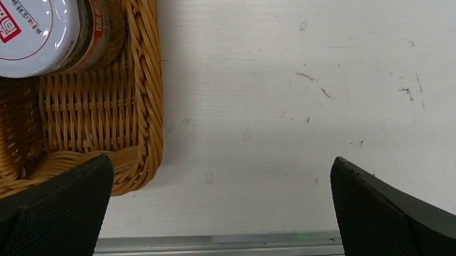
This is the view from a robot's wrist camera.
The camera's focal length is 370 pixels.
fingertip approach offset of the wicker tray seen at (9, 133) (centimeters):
7
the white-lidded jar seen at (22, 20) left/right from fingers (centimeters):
left 10
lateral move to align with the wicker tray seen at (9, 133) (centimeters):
left 15
